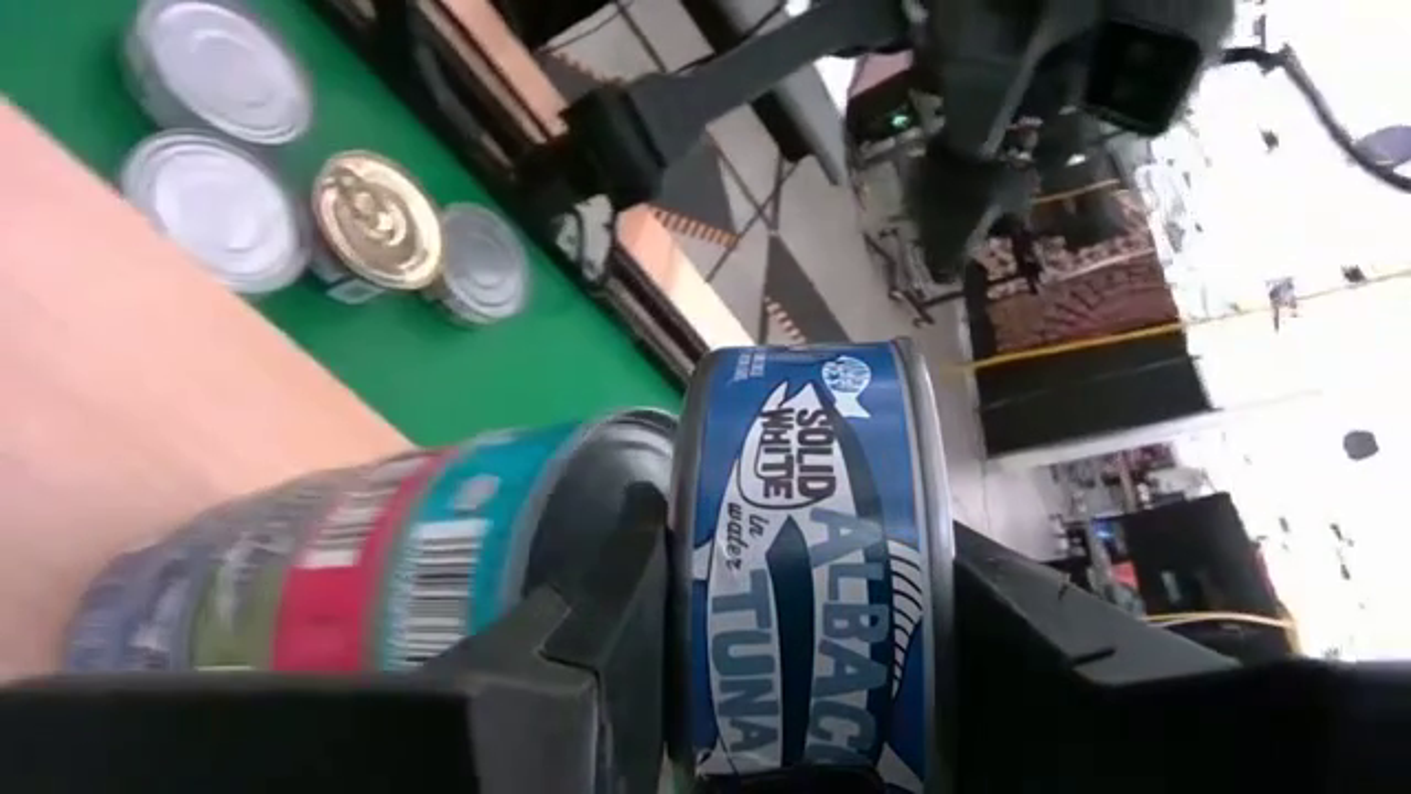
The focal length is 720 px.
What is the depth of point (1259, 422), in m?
4.581
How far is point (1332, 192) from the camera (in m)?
4.300
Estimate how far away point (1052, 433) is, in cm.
519.2
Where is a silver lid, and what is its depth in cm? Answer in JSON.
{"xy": [199, 186], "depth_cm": 35.2}
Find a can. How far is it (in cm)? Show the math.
Pixel: (810, 503)
Endpoints: (691, 576), (949, 563)
Size in pixels = sqrt((949 - 691)**2 + (576 - 563)**2) = 258 px
True size ~ 3.1 cm
Depth = focal length * true size / size in pixels = 720 * 3.1 / 258 = 8.7 cm
